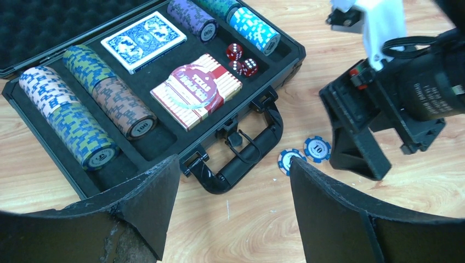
1. Find a black handle and give the pixel. Answer "NOT_FOUND" if you can't see it.
(242, 165)
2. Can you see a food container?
no
3. Where in the image can you see a red deck? Answer "NOT_FOUND" if you can't see it.
(219, 82)
4. the blue card deck how wide
Answer "NOT_FOUND" if you can't see it.
Maybe 89 millimetres.
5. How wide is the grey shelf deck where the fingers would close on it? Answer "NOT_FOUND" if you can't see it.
NOT_FOUND
